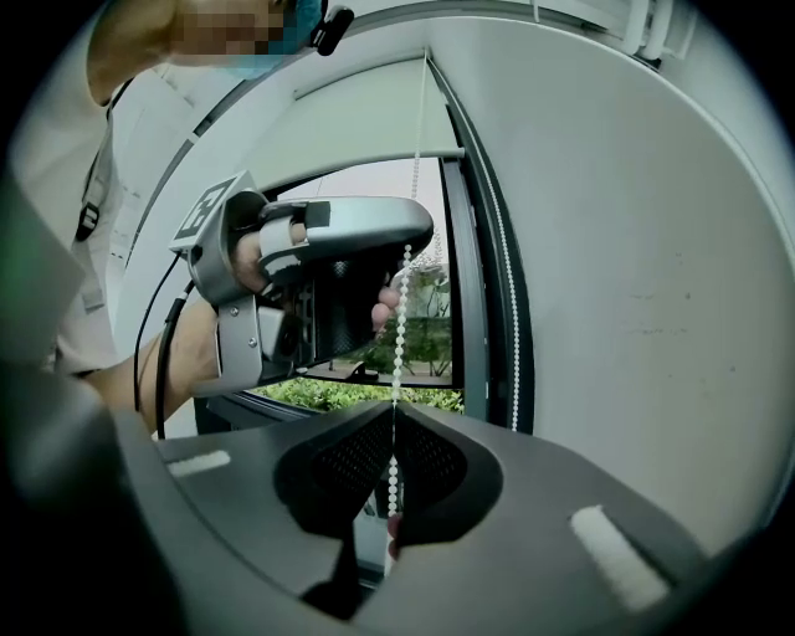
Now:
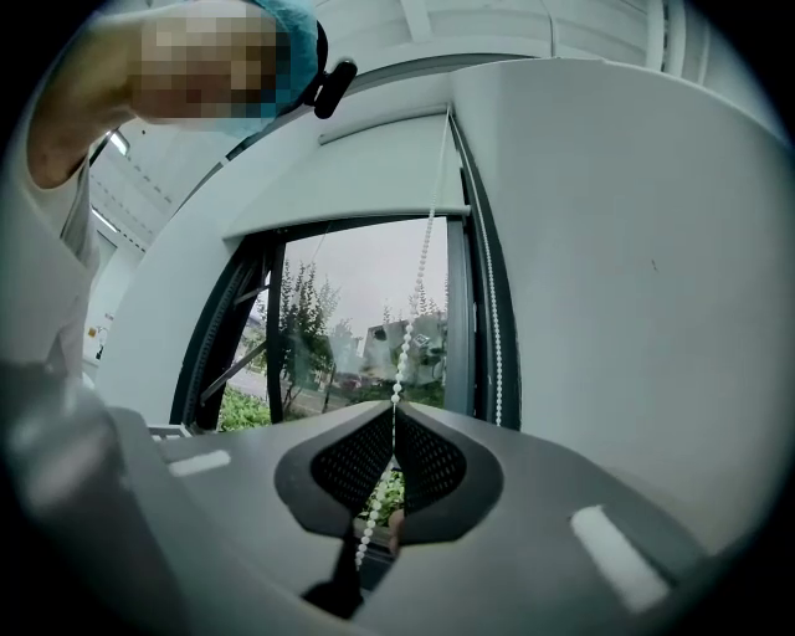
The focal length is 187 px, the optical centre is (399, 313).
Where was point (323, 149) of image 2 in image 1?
[299, 104]
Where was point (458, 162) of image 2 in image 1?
[444, 102]
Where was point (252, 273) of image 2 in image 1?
hidden
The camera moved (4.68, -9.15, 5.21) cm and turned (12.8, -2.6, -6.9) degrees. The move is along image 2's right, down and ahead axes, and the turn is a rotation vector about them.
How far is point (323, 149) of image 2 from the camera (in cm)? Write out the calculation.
Same point in image 1: (299, 104)
Lens distortion: too large to triangulate
Estimated depth ≈ 68.3 cm
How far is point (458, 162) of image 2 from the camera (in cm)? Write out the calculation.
Same point in image 1: (444, 102)
Lens distortion: too large to triangulate
Estimated depth ≈ 41.8 cm
